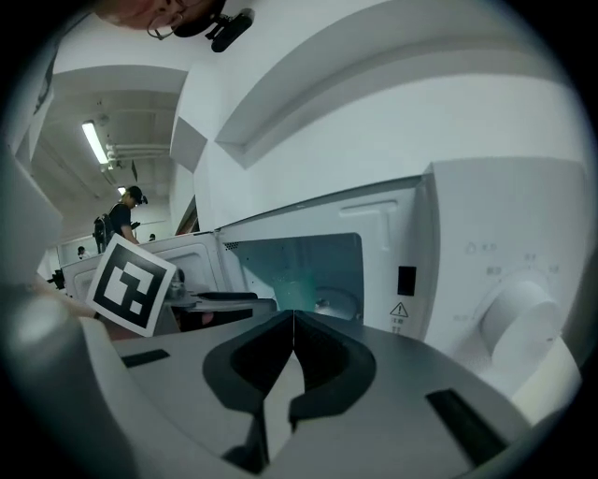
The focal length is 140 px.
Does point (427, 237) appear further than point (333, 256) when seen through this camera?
No

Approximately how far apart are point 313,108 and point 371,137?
22.8 cm

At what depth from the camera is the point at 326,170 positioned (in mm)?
390

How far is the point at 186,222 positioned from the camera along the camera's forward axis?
1957 millimetres

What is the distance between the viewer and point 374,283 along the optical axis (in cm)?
9.7

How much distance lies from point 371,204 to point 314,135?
0.427m

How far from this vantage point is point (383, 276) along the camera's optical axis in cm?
9.2

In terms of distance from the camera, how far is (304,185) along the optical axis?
17.74 inches

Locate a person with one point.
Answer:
(122, 220)

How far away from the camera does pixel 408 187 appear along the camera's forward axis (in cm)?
6.9

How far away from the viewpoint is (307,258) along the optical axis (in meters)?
0.471

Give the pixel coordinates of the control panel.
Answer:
[505, 280]

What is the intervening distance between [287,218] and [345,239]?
10.81 inches

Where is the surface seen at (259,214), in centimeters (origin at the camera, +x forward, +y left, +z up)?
(16.9, 4.9, 3.1)

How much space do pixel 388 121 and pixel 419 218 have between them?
364 mm

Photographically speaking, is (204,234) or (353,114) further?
(353,114)

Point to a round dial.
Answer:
(519, 322)

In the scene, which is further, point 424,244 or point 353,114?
point 353,114

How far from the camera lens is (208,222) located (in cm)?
62.3

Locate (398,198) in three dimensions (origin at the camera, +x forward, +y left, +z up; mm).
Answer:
(75, -61, 25)
